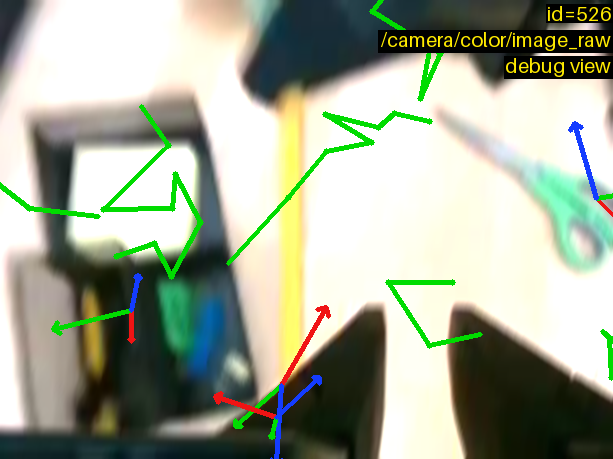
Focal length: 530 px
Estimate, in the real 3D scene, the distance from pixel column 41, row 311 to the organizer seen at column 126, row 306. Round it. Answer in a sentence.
distance from pixel column 41, row 311 to the organizer seen at column 126, row 306 is roughly 6cm

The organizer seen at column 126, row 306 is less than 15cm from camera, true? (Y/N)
N.

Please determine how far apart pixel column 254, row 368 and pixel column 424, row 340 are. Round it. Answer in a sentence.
The estimated distance from pixel column 424, row 340 to pixel column 254, row 368 is 12cm.

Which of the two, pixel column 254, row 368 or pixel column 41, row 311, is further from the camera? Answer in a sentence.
Of pixel column 254, row 368 and pixel column 41, row 311, the more distant from the viewpoint is pixel column 254, row 368.

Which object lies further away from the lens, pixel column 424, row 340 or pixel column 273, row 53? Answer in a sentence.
In this photo, of pixel column 424, row 340 and pixel column 273, row 53, the more distant one is pixel column 424, row 340.

